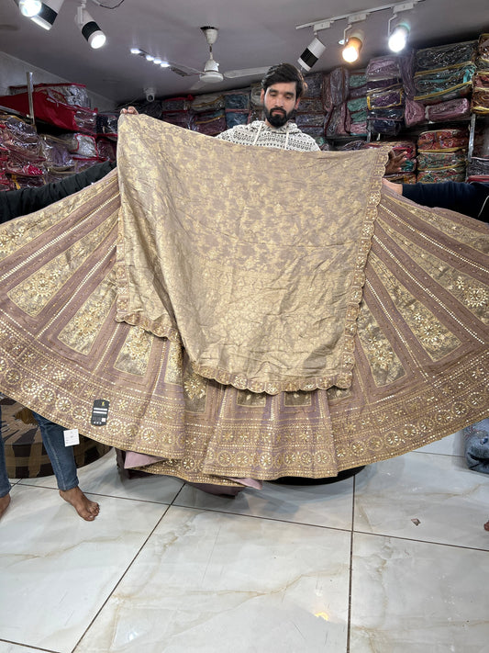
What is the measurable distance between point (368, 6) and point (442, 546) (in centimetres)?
362

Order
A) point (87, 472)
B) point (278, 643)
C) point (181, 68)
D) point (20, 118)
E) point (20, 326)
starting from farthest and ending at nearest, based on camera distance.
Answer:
1. point (181, 68)
2. point (20, 118)
3. point (87, 472)
4. point (20, 326)
5. point (278, 643)

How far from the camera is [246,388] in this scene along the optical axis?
1534 millimetres

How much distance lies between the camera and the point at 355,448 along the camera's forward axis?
4.97ft

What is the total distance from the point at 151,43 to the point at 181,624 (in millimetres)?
4378

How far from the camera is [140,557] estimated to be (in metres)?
1.48

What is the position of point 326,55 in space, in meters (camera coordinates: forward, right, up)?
(4.25, 0.78, 2.58)

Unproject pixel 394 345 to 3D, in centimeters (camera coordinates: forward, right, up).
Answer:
(156, 53, -7)

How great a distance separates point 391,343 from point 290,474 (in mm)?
570

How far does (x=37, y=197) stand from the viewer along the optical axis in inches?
67.9

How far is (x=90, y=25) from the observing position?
10.2 ft

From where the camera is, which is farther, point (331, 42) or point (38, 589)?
point (331, 42)

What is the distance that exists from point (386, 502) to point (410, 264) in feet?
3.10

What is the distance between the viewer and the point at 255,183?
1649mm

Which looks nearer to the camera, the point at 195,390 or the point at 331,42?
the point at 195,390

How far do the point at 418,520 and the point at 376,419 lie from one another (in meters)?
0.48

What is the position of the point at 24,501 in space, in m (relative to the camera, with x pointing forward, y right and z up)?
(1.81, -0.90, -0.71)

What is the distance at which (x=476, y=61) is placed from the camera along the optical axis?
374 cm

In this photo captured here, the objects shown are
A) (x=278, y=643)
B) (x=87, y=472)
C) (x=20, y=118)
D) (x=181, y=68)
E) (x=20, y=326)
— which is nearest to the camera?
(x=278, y=643)

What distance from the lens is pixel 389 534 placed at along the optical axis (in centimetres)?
159

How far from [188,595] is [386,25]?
13.8 ft

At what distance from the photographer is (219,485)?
63.3 inches

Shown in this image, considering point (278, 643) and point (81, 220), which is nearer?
point (278, 643)
